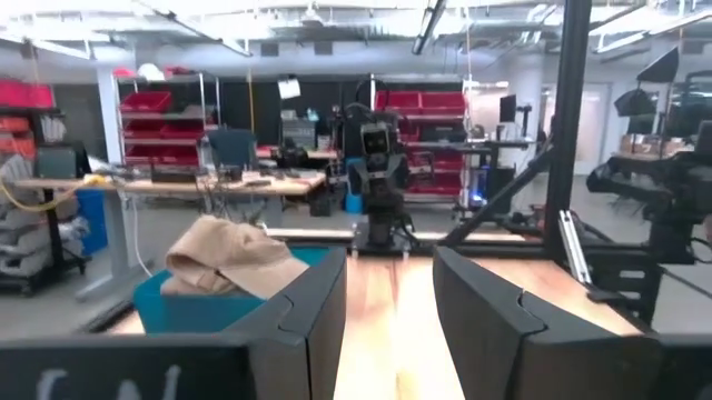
Distance, please: fingertips to the beige hat at (x=226, y=256).
a) 15.8 inches b) 7.2 inches
=> a
The brim at (x=260, y=279) is on the left or the right of the end effector?
a) left b) right
=> a
Looking at the wrist camera feed, what's the up/down separation between the brim at (x=260, y=279) and the gripper's pointing line?
a) up: 7.9 inches b) down: 7.9 inches
=> b
What's the range from the camera to the brim at (x=260, y=279)?
a) 9.0 inches b) 18.7 inches
=> b
